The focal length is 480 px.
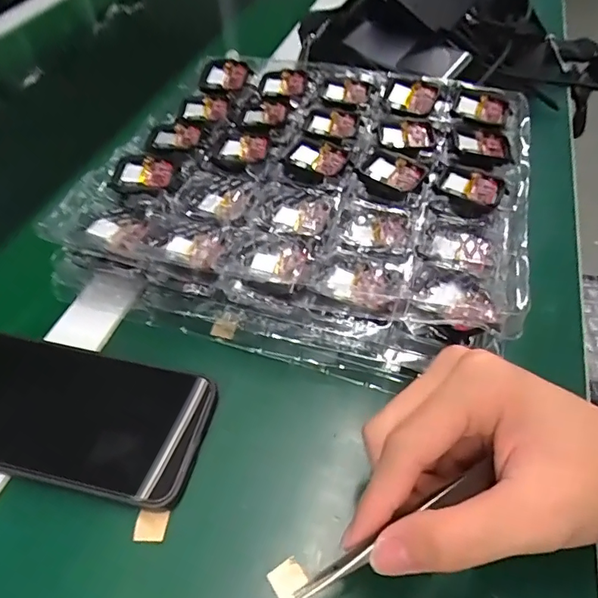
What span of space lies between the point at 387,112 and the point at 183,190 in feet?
0.59

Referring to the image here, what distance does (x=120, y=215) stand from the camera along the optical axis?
323 mm

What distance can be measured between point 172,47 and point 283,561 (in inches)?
51.89

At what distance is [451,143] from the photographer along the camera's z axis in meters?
0.36

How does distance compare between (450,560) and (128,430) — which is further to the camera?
(128,430)

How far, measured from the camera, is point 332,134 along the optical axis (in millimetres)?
372

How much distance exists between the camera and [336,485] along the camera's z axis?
254 millimetres

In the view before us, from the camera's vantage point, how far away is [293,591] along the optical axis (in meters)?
0.22

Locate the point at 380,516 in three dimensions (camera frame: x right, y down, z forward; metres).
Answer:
(0.034, 0.090, 0.197)

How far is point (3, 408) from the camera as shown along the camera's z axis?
0.900 feet

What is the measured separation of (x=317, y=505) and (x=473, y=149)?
27.3 centimetres

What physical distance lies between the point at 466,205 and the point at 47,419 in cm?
28.6

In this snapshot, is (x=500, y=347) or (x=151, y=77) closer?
(x=500, y=347)

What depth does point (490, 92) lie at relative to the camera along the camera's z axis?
15.19 inches

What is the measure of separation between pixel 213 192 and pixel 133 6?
98.2 cm

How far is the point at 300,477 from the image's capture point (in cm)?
25.8

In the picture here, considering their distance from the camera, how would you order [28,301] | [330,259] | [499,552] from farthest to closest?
[28,301]
[330,259]
[499,552]

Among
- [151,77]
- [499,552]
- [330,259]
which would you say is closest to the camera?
[499,552]

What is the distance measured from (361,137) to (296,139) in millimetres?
51

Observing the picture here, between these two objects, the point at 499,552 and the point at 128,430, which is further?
the point at 128,430

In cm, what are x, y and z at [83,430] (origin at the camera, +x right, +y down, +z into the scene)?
(-11.9, 7.3, 26.3)

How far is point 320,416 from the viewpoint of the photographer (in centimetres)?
28.0

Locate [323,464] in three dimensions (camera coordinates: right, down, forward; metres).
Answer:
(0.014, 0.091, 0.261)
